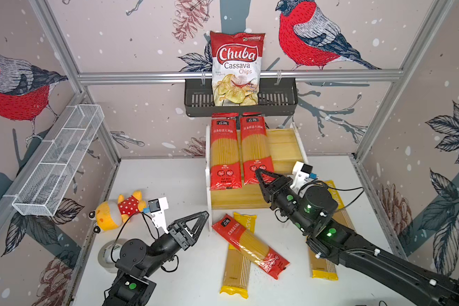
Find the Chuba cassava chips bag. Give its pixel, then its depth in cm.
(236, 59), 85.7 cm
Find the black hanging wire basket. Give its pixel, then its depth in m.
(279, 96), 0.958 m
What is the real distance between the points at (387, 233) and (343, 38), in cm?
74.5
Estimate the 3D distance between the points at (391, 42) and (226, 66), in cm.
57.7
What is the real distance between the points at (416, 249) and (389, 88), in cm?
61.6
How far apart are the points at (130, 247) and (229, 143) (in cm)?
40.8
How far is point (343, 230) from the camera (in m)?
0.574
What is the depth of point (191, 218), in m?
0.617
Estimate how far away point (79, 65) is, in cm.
92.9
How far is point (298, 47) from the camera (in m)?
0.906
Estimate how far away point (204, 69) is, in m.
0.961
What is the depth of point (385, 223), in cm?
105.7
